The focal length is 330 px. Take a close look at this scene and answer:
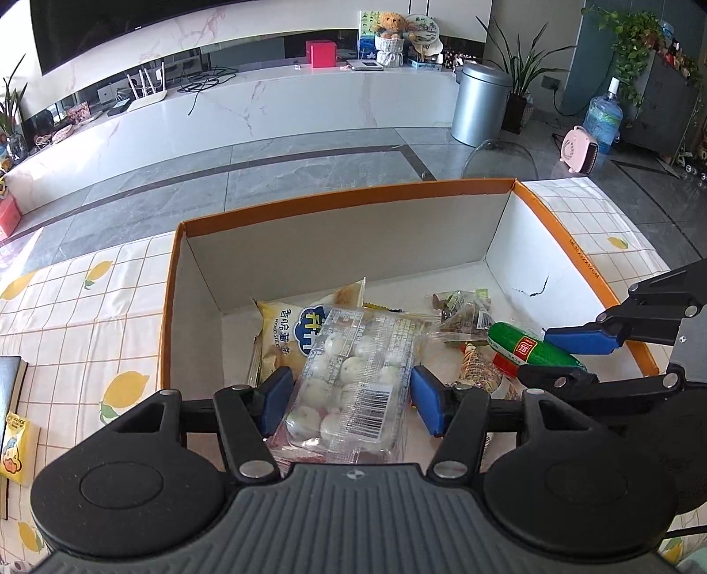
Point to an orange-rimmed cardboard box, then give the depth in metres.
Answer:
(588, 283), 0.210 metres

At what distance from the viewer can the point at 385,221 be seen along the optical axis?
0.884ft

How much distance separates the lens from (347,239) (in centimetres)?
27.2

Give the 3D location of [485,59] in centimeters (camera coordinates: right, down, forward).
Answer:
(75.2, -135.9, 143.5)

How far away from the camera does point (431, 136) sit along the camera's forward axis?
145.2cm

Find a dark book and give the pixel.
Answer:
[9,380]

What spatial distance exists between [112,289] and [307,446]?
0.333 metres

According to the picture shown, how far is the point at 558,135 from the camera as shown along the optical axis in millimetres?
1670

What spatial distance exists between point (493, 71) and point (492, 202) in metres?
1.375

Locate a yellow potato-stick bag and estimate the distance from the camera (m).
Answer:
[287,336], 0.222 m

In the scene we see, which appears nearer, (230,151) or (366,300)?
(366,300)

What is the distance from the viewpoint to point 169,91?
1.154 metres

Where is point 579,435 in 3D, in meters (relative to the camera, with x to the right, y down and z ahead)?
(0.055, 0.034, 0.061)

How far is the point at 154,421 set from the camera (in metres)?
0.077

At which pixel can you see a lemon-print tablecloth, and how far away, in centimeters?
[89, 309], 29.8 centimeters

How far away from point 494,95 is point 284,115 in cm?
95.6

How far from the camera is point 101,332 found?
28.0 centimetres

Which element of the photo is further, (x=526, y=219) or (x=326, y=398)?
(x=526, y=219)

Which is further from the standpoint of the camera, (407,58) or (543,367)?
(407,58)

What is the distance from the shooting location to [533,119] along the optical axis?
5.887ft

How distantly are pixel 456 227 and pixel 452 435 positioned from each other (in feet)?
0.837
